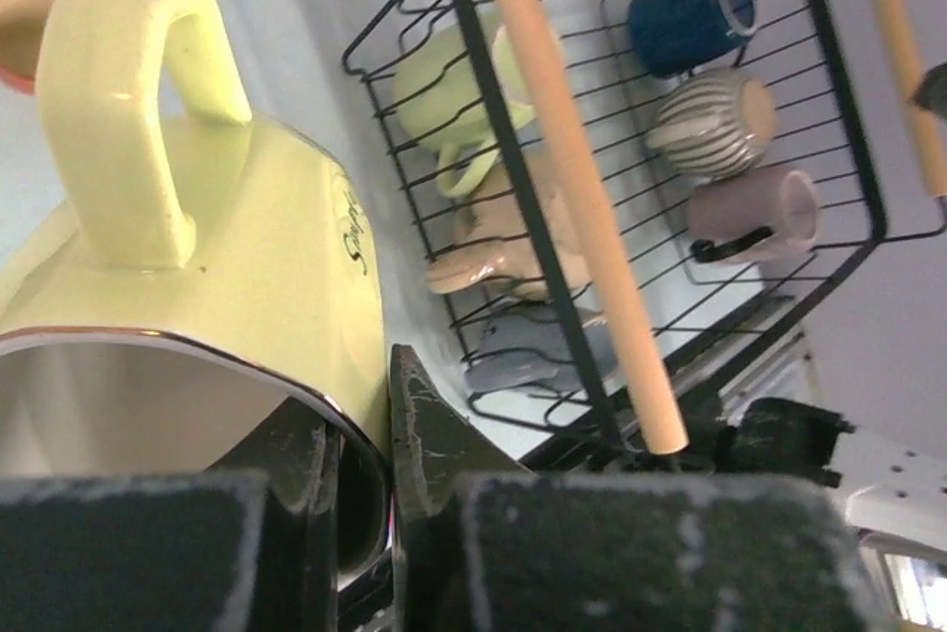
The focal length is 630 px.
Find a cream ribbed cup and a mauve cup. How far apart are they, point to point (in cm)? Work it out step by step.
Cream ribbed cup: pixel (720, 124), depth: about 55.7 cm
Mauve cup: pixel (757, 212), depth: about 56.6 cm
Difference across the image: about 8.6 cm
Depth difference = 56.6 - 55.7 = 0.9 cm
Distance = sqrt(difference across the image^2 + depth difference^2) = sqrt(8.6^2 + 0.9^2) = 8.6 cm
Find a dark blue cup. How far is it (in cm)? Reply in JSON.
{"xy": [691, 16], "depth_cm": 56.0}
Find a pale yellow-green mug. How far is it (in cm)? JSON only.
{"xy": [242, 249], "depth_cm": 10.3}
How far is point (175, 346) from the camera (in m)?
0.085
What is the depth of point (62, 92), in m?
0.077
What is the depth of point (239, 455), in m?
0.082
